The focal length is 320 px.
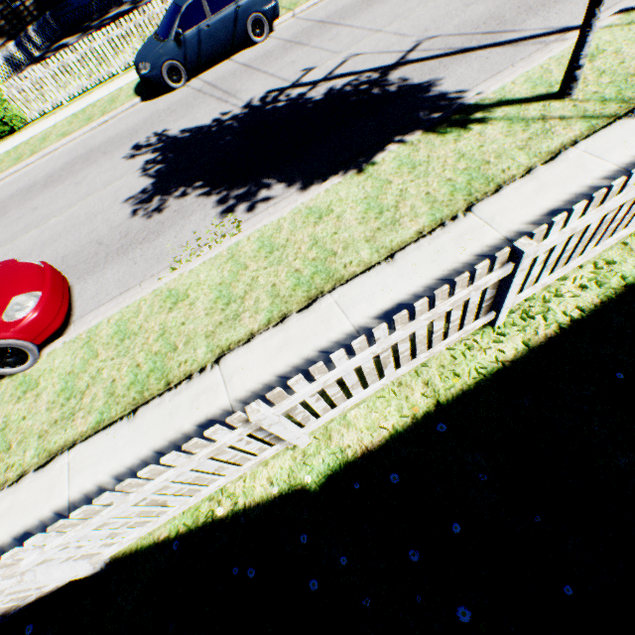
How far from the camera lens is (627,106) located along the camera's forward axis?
456cm

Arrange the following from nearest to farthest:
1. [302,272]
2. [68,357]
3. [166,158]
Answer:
[302,272]
[68,357]
[166,158]

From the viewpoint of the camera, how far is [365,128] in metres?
6.26

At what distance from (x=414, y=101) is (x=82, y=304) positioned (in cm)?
743

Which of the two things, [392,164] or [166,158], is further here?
[166,158]

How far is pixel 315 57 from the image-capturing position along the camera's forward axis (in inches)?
338

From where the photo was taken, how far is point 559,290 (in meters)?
3.60

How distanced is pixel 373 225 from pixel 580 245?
96.9 inches

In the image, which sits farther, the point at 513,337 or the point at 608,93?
the point at 608,93

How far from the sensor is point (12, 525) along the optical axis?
151 inches

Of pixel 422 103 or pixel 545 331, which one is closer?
pixel 545 331

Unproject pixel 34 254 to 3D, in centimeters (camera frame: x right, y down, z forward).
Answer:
(-647, -144, 725)

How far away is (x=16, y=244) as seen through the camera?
774cm

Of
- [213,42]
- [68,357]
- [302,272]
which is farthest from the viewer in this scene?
[213,42]

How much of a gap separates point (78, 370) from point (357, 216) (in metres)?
4.88

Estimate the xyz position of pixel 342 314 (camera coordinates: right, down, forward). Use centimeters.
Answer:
(33, -4, 409)

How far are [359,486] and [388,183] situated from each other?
4.37 m

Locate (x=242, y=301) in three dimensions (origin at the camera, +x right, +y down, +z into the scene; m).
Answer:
(-1.10, -0.24, 4.67)

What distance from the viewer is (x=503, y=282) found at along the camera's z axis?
294 centimetres

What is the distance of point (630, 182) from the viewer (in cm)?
269

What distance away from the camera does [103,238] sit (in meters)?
6.80

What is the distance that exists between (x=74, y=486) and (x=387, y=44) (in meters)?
10.7

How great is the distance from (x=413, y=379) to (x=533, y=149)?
3.93 metres
